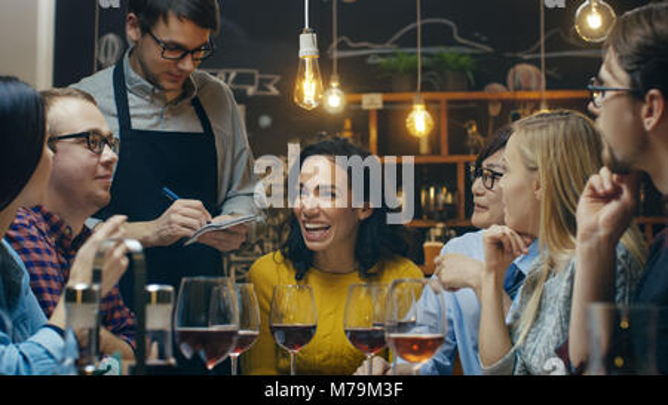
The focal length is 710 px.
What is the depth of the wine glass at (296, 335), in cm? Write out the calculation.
Edge pixels: (294, 284), (294, 375)
Actual size ≈ 18.2 cm
Apparent size = 375 - 284 = 91 px
Distance = focal length * actual size / apparent size = 710 * 18.2 / 91 = 142.0 cm
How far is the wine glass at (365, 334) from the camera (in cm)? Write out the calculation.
Edge pixels: (369, 283), (367, 374)
Actual size ≈ 17.3 cm
Apparent size = sqrt((369 - 367)^2 + (374 - 283)^2) = 91 px
Distance = focal length * actual size / apparent size = 710 * 17.3 / 91 = 135.0 cm
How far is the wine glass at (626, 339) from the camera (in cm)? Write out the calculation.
Edge pixels: (589, 339), (667, 339)
Actual size ≈ 9.9 cm
Apparent size = 667 - 589 = 78 px
Distance = focal length * actual size / apparent size = 710 * 9.9 / 78 = 90.1 cm
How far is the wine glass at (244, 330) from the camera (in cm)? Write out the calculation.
Edge pixels: (244, 283), (237, 374)
Actual size ≈ 17.3 cm
Apparent size = sqrt((244 - 237)^2 + (374 - 283)^2) = 91 px
Distance = focal length * actual size / apparent size = 710 * 17.3 / 91 = 135.0 cm
